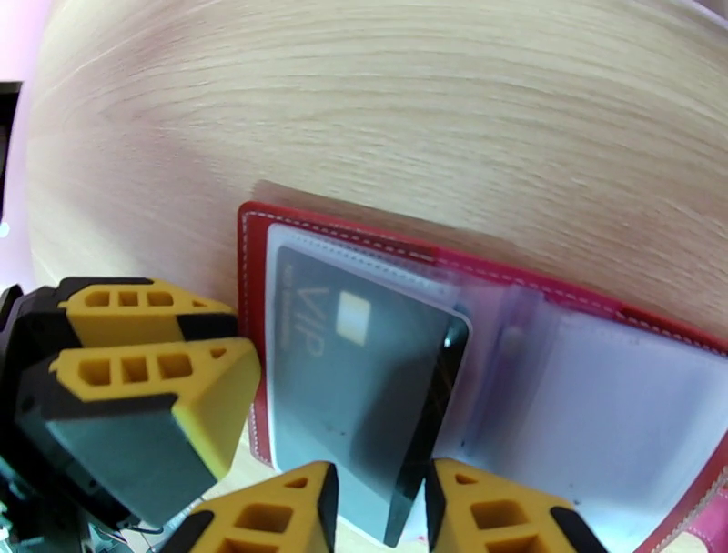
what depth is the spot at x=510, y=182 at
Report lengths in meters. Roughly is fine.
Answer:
About 0.07m from the camera.
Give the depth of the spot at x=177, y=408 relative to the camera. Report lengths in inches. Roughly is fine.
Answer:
Roughly 3in from the viewpoint.
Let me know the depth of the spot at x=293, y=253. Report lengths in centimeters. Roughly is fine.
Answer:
The spot at x=293, y=253 sits about 10cm away.
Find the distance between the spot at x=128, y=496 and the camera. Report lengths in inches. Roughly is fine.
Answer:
About 3in from the camera.
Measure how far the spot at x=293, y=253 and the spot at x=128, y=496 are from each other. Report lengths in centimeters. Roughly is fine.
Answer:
Around 9cm.
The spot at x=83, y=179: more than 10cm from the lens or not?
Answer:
Yes
